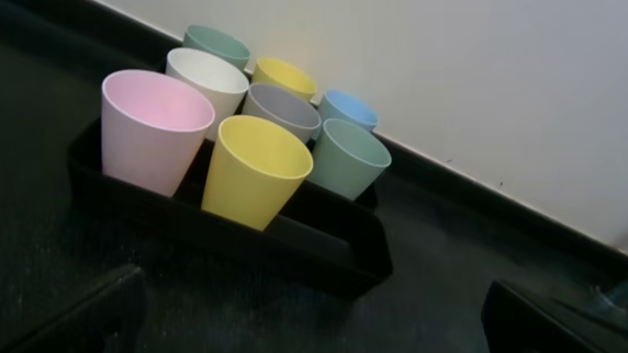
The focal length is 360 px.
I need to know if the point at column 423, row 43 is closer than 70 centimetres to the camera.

Yes

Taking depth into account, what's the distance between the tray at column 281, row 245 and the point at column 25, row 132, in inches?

It comes to 9.3 inches.

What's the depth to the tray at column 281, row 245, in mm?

I'd estimate 267 millimetres.

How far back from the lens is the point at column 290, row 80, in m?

Roughly 0.454 metres from the viewpoint.

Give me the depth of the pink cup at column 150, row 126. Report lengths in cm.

Depth: 22.5 centimetres.

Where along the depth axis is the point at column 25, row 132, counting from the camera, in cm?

That's 28.6 centimetres.

